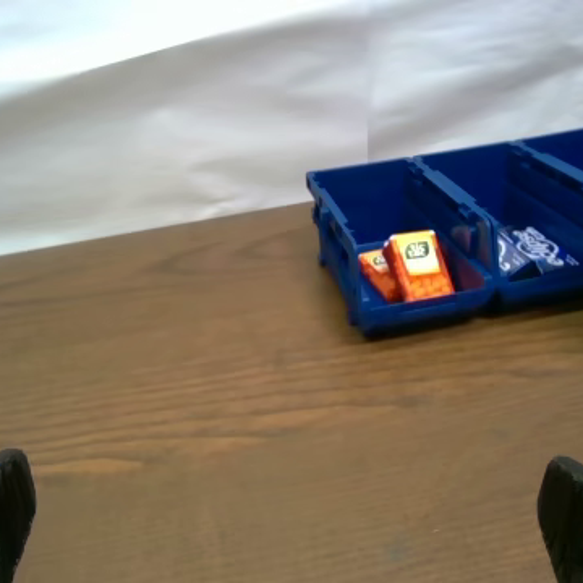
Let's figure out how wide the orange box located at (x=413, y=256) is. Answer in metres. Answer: 0.039 m
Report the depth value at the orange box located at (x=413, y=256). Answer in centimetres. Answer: 39.5 cm
